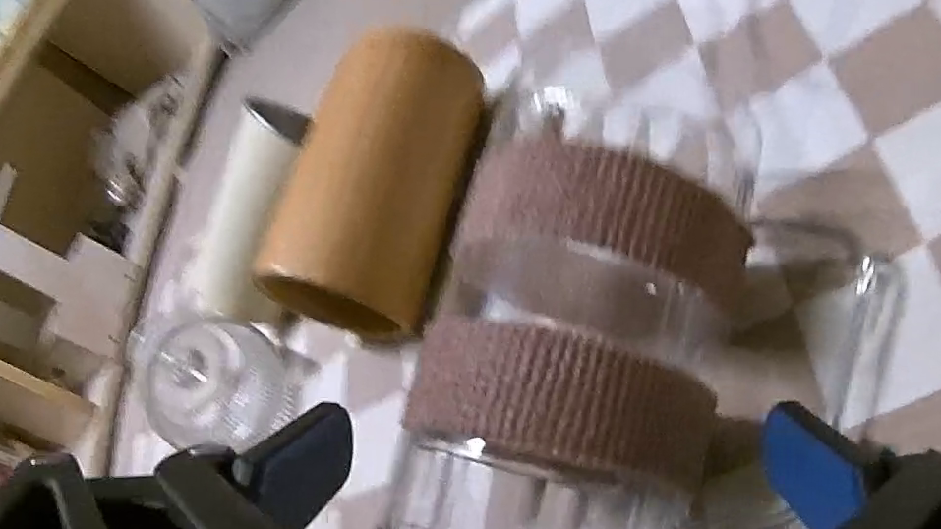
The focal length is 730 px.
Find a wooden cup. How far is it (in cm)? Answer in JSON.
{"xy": [354, 237], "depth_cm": 26.7}
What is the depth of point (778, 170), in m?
0.216
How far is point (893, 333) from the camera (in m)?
0.170
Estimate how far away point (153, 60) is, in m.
1.086
